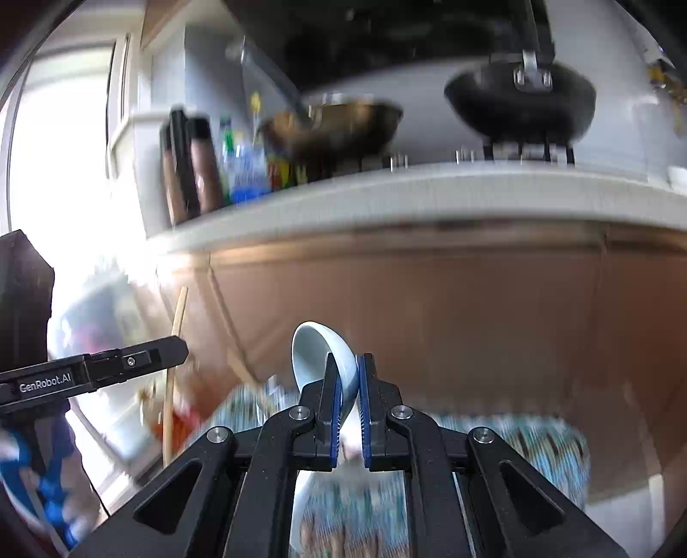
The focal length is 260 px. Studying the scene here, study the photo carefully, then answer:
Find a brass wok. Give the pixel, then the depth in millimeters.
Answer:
(339, 125), 417 millimeters

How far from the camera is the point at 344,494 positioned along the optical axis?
0.871 feet

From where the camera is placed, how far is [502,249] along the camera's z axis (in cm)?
23.0

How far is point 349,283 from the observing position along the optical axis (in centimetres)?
31.8

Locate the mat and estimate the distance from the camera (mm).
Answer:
(536, 438), 251 mm

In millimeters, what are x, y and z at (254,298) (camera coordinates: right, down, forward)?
(-150, 9, 398)

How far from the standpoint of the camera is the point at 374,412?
0.259 feet

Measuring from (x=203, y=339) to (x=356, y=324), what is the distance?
0.398 meters

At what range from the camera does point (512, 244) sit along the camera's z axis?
0.223 m

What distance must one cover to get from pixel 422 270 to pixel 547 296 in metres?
0.146

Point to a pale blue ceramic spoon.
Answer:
(316,352)

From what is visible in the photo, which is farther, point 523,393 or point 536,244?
point 523,393

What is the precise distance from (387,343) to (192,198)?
0.463 m

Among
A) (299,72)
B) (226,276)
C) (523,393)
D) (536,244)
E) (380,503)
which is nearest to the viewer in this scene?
(536,244)

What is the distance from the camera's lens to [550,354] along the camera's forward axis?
250 millimetres

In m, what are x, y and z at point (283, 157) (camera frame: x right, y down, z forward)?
(-0.149, -0.305, 0.530)

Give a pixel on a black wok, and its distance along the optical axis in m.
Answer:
[519,103], 0.269 m

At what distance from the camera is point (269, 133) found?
0.461m

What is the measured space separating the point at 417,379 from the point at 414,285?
0.463 ft

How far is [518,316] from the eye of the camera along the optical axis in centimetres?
25.1

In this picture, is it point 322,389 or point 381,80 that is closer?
point 322,389
